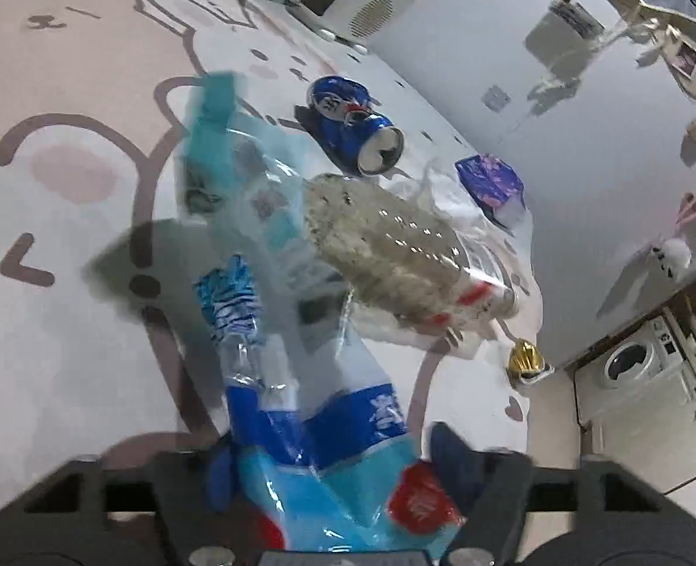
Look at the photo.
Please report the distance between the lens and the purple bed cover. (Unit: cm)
There isn't a purple bed cover in this view.
Between pixel x=396, y=203 and the gold foil wrapper at x=524, y=358, how far is it? (Unit: cm)
~19.5 centimeters
From where the camera stands, is the purple packet or pixel x=490, y=371 closer?
pixel x=490, y=371
From this vantage point, how far off is pixel x=197, y=198? (Unit: cm)
~15.4 centimeters
For this image, determine the depth of the crushed blue can. (Unit: cm)
~38.2 centimeters
